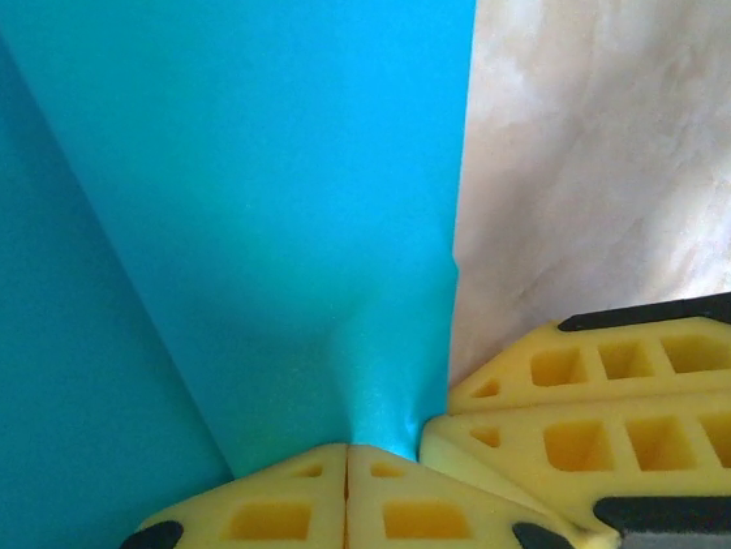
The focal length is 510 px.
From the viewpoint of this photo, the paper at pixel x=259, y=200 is 6.4 centimetres away.
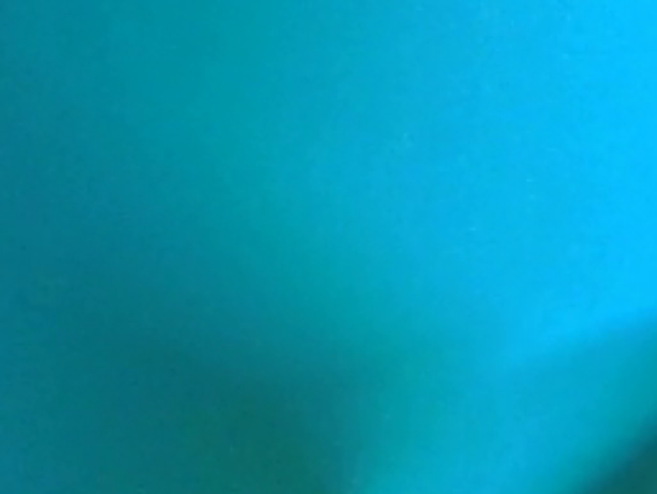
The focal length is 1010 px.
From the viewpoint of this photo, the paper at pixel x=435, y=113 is 9.7 centimetres away.
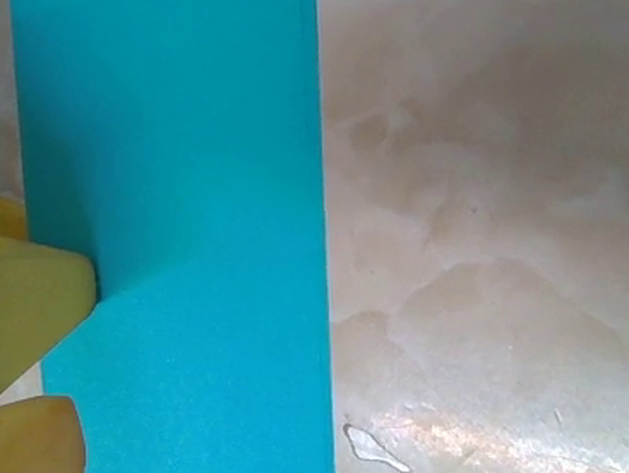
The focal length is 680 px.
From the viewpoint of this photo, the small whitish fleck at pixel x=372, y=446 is 14.9 centimetres away.
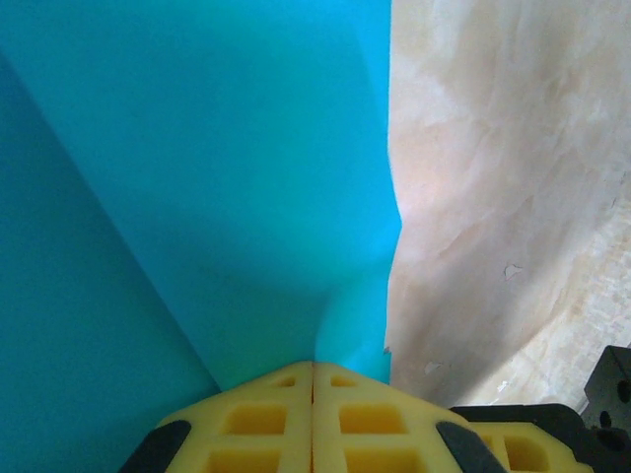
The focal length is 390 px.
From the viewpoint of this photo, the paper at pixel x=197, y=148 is 5.8 centimetres away.
